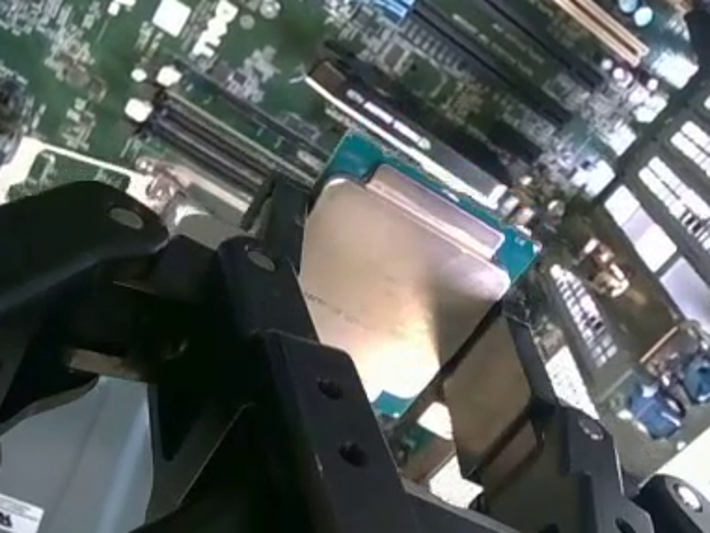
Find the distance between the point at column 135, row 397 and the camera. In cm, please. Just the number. 40.7
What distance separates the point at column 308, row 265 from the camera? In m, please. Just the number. 0.145
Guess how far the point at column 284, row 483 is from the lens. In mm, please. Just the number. 75
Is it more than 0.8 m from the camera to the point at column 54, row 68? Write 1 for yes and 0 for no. 0
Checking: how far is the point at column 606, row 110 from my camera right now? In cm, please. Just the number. 34.1
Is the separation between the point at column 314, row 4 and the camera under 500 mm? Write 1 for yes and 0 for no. 1
